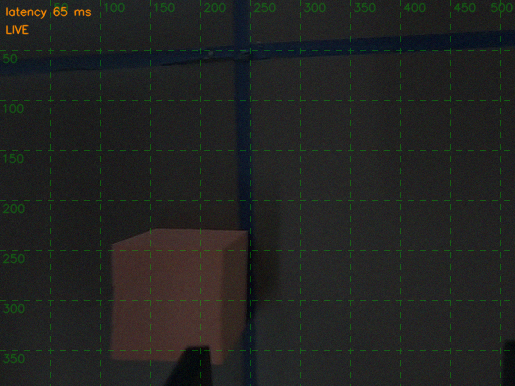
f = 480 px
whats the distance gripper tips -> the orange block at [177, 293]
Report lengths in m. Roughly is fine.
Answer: 0.12 m
